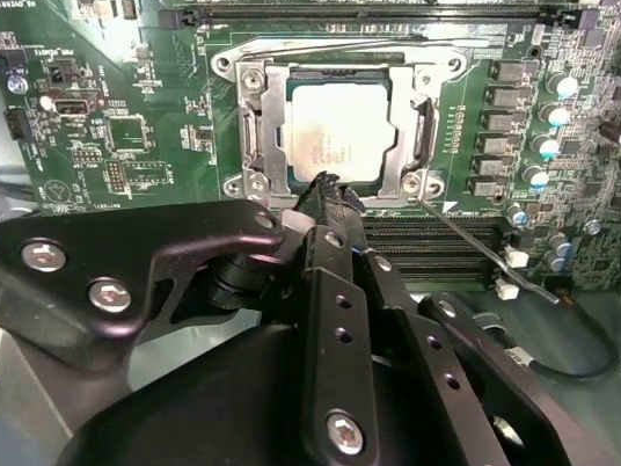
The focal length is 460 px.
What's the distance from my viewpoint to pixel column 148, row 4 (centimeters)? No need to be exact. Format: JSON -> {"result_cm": 17}
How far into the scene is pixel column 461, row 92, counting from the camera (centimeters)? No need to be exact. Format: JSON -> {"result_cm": 19}
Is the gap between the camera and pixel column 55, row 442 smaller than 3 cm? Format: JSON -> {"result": false}
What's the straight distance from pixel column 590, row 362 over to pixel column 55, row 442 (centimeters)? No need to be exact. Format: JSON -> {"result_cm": 22}
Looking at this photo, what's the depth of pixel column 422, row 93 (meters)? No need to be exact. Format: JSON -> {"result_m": 0.19}
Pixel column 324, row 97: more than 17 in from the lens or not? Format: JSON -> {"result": false}
